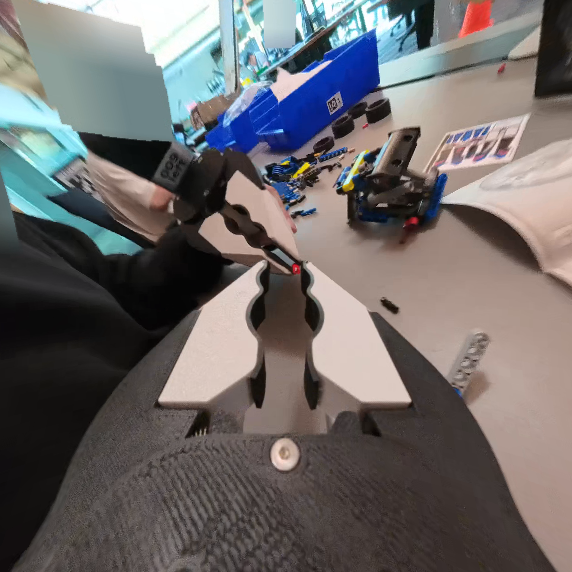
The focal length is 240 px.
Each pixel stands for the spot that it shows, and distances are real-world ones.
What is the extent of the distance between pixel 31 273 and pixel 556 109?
0.527 metres

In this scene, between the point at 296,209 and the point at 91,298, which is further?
the point at 296,209

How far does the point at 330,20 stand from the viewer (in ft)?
11.285

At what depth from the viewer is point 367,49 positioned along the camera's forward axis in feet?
1.757

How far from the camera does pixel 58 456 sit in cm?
14.9

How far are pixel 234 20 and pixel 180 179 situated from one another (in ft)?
4.224

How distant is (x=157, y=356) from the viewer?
0.075m

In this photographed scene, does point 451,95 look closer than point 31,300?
No

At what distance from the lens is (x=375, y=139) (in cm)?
41.3

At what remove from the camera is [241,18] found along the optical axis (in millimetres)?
4384

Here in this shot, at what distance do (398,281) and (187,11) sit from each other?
6.478m

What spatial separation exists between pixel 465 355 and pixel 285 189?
0.389 meters

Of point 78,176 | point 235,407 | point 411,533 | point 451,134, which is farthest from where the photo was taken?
point 78,176

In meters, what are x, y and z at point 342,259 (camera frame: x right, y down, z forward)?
(0.061, -0.028, 0.261)

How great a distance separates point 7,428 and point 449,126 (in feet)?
1.695

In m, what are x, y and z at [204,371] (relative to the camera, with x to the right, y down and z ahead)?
(-0.024, 0.025, 0.071)

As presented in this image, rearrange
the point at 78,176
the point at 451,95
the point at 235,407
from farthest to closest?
the point at 78,176
the point at 451,95
the point at 235,407

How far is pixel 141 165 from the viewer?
19.8 cm

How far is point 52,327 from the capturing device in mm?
200

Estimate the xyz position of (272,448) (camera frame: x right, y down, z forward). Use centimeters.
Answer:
(-0.3, 3.4, 5.1)

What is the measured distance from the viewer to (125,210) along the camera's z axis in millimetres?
1361

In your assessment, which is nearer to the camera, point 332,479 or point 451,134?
point 332,479

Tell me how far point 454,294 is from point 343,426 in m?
0.164
